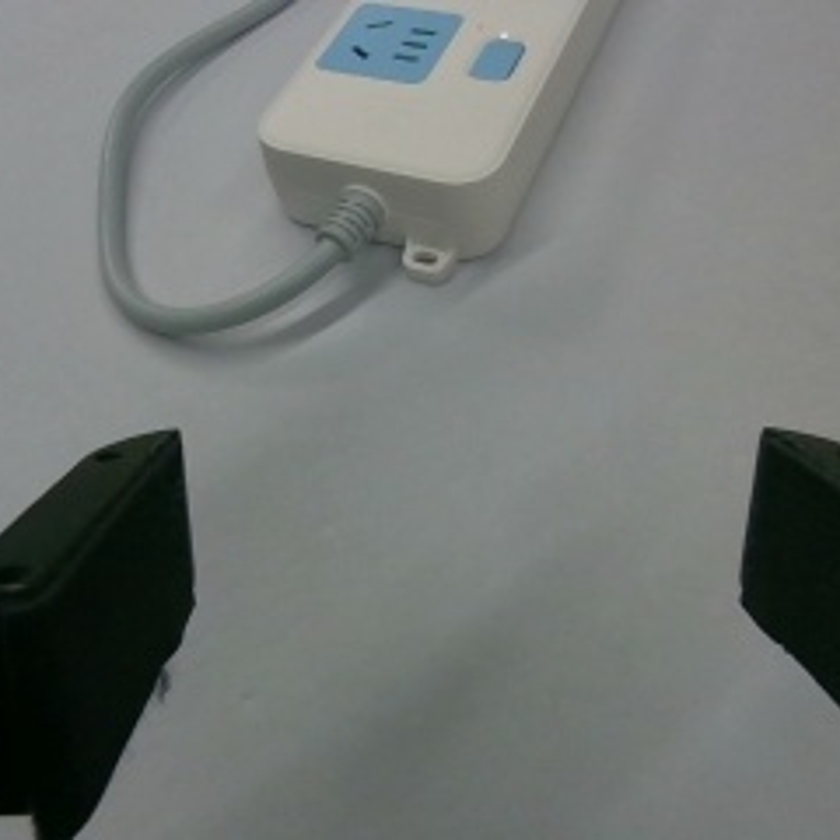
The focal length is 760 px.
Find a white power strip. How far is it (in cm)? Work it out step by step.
Position in the image: (418, 113)
Edges: (323, 44), (543, 152)
Span in pixels = sqrt((543 - 323)**2 + (152 - 44)**2) = 245 px
Real span ~ 7.1 cm
Depth = focal length * real span / span in pixels = 760 * 7.1 / 245 = 22.0 cm
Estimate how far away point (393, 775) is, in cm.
14.4
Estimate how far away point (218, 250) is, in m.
0.224
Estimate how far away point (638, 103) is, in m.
0.238
